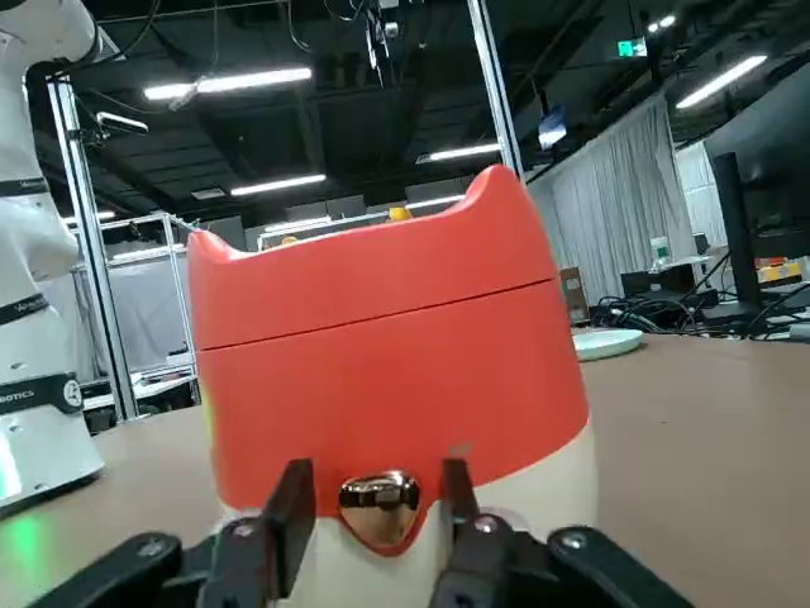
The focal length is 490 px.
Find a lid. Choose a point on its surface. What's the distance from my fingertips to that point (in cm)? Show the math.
Where the fingertips would meet: pixel (379, 478), depth ≈ 15.6 cm
Lid: pixel (482, 247), depth ≈ 16.8 cm
Ahead = object depth - fingertip depth = 16.8 - 15.6 = 1.2 cm
Right of the fingertips ≈ 3.5 cm
Down from the fingertips ≈ -7.5 cm
Straight-line distance = √(ahead² + right² + down²) = √(1.2² + 3.5² + (-7.5)²) = 8.4 cm
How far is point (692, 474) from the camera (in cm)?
32.5
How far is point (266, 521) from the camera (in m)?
0.11
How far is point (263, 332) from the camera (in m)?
0.17
